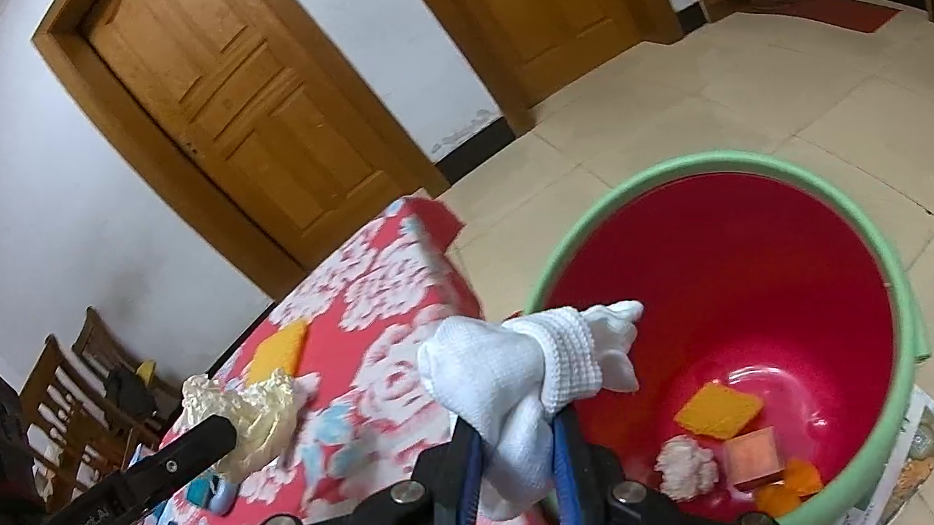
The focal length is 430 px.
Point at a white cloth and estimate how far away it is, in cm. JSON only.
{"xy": [506, 378], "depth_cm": 11.2}
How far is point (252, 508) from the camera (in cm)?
26.2
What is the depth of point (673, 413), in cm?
41.2
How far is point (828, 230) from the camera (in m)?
0.205
